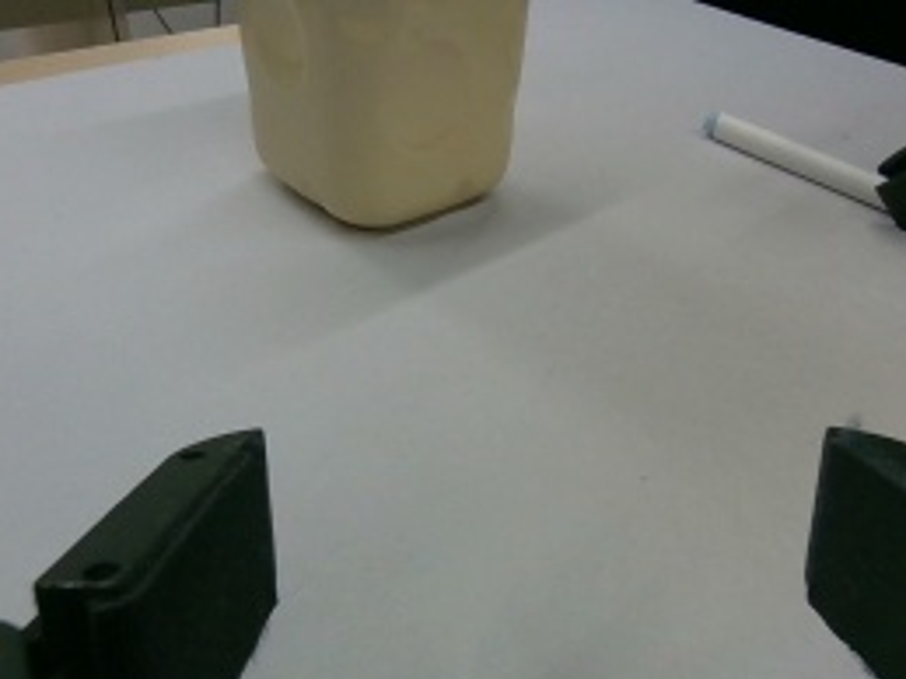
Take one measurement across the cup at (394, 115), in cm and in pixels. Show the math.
Physical span ≈ 9.8 cm
Endpoints: (250, 115), (512, 115)
Span in pixels = 512 - 250 = 262 px
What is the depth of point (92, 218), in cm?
27.8
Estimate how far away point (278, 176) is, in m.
0.296
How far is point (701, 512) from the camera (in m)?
0.198
